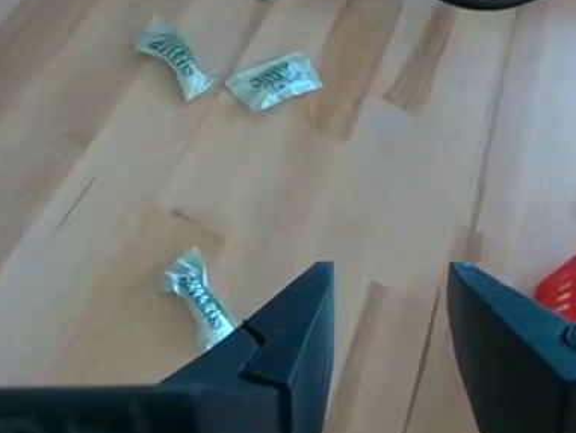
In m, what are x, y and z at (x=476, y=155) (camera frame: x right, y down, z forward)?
(0.139, -0.045, 0.346)

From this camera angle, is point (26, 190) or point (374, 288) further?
point (374, 288)

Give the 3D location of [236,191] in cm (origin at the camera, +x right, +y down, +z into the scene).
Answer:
(-2.9, -1.5, 29.4)

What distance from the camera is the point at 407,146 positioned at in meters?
0.333

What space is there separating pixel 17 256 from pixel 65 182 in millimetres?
43

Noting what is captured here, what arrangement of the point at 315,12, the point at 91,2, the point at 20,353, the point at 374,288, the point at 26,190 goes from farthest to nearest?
the point at 315,12 > the point at 91,2 > the point at 374,288 > the point at 26,190 > the point at 20,353

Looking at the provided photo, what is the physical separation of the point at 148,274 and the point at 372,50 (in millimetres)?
220

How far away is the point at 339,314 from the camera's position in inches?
11.10

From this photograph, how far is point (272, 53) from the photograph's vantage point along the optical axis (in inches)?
13.11

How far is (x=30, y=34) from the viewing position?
298 millimetres

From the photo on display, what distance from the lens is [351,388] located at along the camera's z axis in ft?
0.884

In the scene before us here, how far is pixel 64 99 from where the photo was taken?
0.289 meters

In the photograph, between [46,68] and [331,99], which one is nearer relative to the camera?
[46,68]

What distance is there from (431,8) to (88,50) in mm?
258

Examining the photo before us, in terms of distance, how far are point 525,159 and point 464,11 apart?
0.140 m

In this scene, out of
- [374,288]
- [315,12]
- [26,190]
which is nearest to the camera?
[26,190]

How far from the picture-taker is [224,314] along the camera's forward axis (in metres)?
0.264

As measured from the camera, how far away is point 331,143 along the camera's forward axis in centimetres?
32.0

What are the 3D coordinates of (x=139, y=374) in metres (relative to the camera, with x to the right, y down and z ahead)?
(-0.070, 0.076, 0.250)

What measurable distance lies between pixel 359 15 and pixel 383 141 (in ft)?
0.349

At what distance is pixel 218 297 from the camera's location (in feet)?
0.888

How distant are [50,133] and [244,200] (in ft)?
0.353

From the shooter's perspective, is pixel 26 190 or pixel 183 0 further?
pixel 183 0
